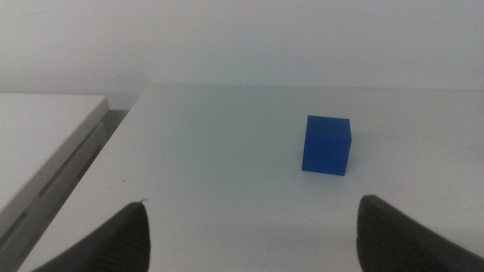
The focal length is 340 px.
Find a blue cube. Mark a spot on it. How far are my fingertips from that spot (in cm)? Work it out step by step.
Where the fingertips would meet: pixel (253, 225), depth ≈ 11.9 cm
Blue cube: pixel (327, 143), depth ≈ 38.2 cm
Forward = object depth - fingertip depth = 38.2 - 11.9 = 26.3 cm
Right of the fingertips ≈ 9.1 cm
Down from the fingertips ≈ -2.2 cm
Total distance = √(forward² + right² + down²) = √(26.3² + 9.1² + (-2.2)²) = 27.9 cm
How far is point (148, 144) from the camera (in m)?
0.463
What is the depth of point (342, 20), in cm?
55.6
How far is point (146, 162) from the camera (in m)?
0.428
